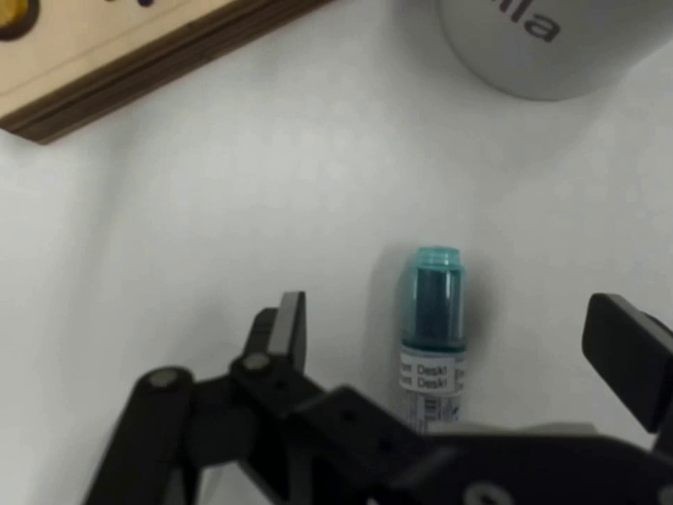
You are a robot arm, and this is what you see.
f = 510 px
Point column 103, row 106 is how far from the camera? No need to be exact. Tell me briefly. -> Depth: 8 inches.
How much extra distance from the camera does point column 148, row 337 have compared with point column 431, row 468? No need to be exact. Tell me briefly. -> Approximately 5 inches.
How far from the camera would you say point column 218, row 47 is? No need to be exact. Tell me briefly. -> Roughly 8 inches.
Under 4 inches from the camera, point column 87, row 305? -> No.
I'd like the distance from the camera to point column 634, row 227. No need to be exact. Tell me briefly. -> That's 7 inches.
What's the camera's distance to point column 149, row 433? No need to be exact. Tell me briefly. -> Close to 4 inches.
